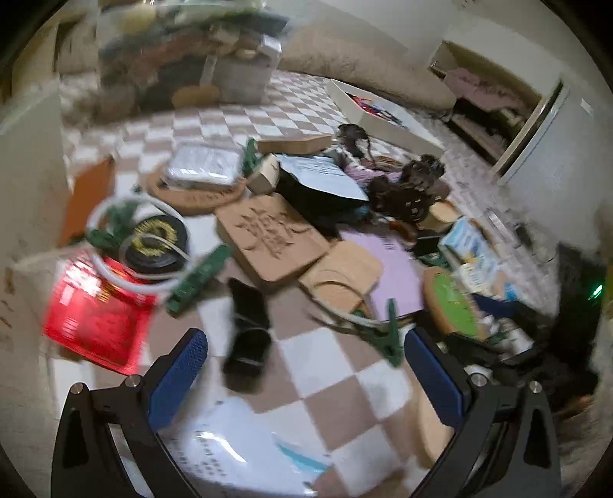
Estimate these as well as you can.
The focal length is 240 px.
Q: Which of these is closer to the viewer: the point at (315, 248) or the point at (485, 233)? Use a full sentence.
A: Between the point at (315, 248) and the point at (485, 233), the one more in the foreground is the point at (315, 248).
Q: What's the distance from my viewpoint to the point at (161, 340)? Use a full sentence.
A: The distance from the camera to the point at (161, 340) is 11 cm.
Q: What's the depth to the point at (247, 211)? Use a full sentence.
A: As far as I can tell, the point at (247, 211) is 18 cm from the camera.
